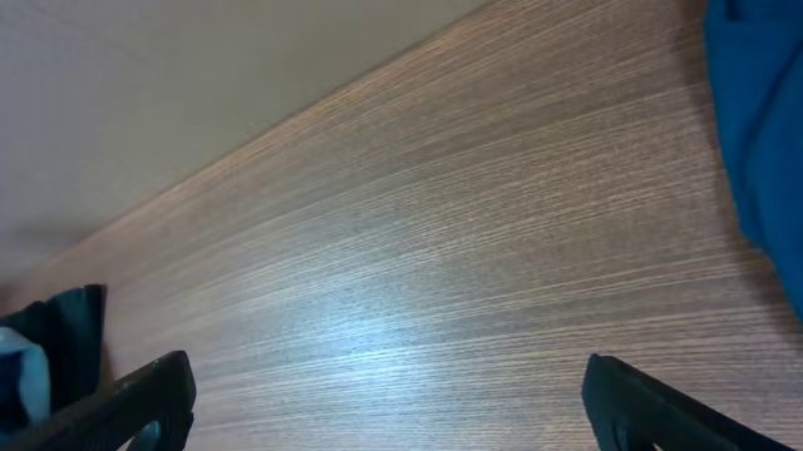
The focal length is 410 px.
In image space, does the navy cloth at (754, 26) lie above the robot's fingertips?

yes

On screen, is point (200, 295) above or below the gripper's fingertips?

above

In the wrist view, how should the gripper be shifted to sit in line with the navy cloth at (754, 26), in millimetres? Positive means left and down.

-173, -77

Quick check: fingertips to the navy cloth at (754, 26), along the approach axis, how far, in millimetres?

148

